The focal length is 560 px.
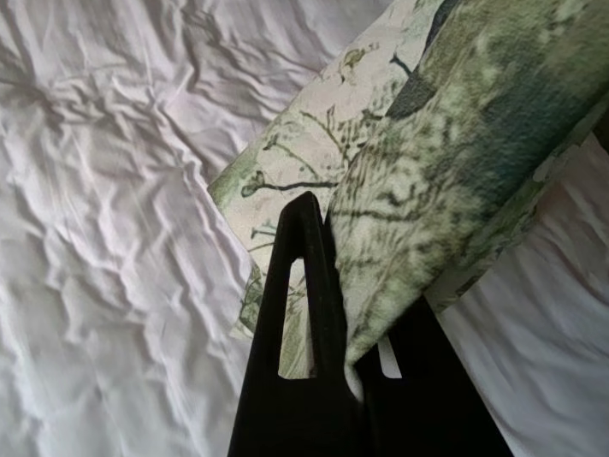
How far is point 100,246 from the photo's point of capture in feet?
1.92

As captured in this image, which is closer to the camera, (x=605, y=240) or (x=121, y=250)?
(x=121, y=250)

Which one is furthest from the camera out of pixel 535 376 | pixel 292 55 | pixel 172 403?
pixel 292 55

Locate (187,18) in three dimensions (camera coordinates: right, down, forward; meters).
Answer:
(-0.160, -0.285, 0.738)

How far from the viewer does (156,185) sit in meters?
0.62

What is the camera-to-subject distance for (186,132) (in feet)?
2.18

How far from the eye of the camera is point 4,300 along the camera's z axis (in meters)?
0.54

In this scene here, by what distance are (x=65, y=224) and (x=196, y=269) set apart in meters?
0.15

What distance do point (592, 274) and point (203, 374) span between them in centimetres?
48.1

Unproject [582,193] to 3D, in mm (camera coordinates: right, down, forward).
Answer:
(362, -45, 737)

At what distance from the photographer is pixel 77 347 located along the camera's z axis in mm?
535

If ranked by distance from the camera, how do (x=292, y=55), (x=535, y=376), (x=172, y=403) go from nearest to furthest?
(x=172, y=403) → (x=535, y=376) → (x=292, y=55)

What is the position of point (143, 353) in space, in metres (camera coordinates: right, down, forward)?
(-0.164, 0.126, 0.546)

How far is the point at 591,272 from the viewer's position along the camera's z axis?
0.69 meters

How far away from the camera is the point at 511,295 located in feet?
2.15

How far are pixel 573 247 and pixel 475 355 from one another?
0.20 m

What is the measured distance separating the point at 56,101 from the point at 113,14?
15.5 cm

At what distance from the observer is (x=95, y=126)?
64.0 centimetres

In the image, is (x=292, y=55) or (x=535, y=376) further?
(x=292, y=55)

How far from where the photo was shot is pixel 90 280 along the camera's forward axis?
56.8cm

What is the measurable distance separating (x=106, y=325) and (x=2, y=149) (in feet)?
0.79

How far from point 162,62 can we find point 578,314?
1.957 feet
